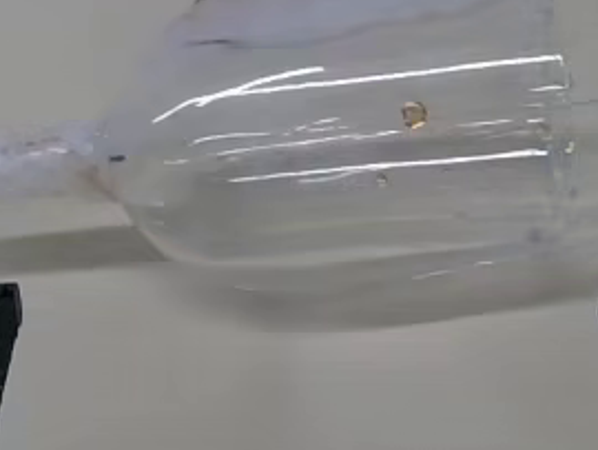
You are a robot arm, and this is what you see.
[request] Work out how far the spot at (317, 338) is from the camera's viewpoint.
[reply] ~8.2 inches.
[request] How far back from the lens is the spot at (34, 244)?
[reply] ~8.8 inches.
[request] Report the depth value at the spot at (339, 397).
[reply] ~7.7 inches.
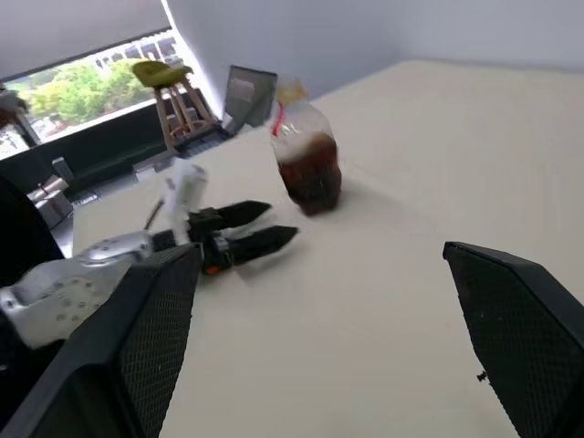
[request] Work out how far the spot at (121, 419) is from the camera's viewpoint.
[reply] ~2.4 inches.
[request] How far back from the lens is the spot at (119, 362)?
[reply] ~2.2 inches.
[request] Report the depth value at the spot at (513, 382).
[reply] ~2.8 inches.
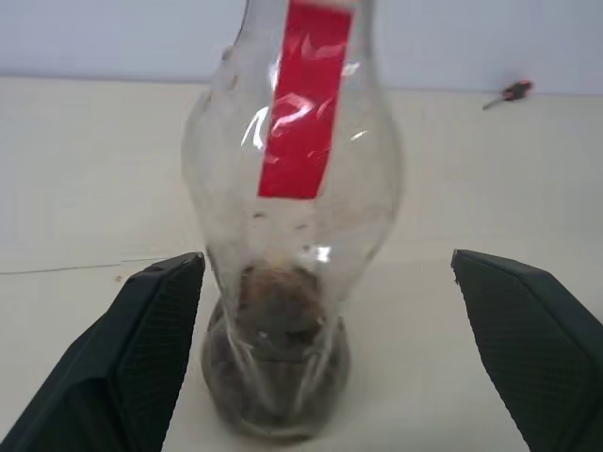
[request] Work out how far the spot at (87, 335) is from the camera's viewpoint.
[reply] ~2.4 inches.
[request] How far back from the lens is the spot at (589, 330)?
[reply] ~2.4 inches.
[request] Report the depth value at the spot at (162, 411).
[reply] ~2.7 inches.
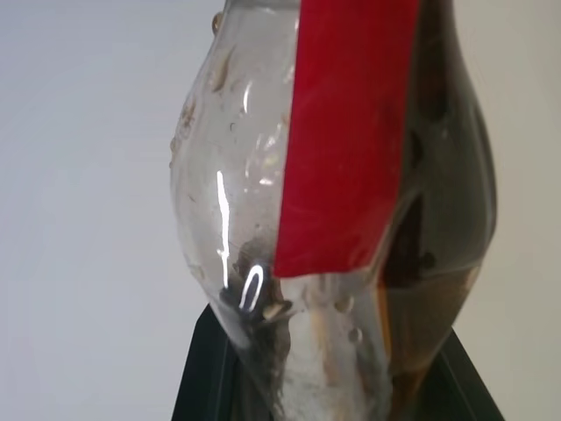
[request] Work out how far the spot at (216, 347) is from the camera's viewpoint.
[reply] ~2.5 inches.
[request] How far back from the lens is the spot at (342, 95)?
[reply] ~3.6 inches.
[request] Report the depth value at the spot at (333, 135).
[reply] ~3.4 inches.
